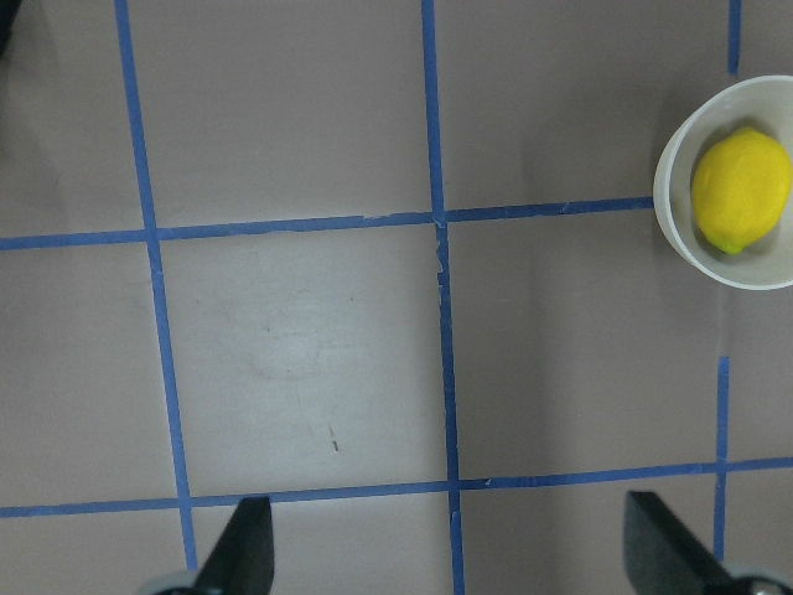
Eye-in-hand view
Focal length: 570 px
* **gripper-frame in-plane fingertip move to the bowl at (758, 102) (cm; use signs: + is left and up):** (-25.4, 17.4)
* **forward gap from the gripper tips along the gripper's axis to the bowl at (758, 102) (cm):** 29.2
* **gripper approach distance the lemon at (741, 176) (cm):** 27.5
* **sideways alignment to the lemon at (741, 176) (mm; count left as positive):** -234
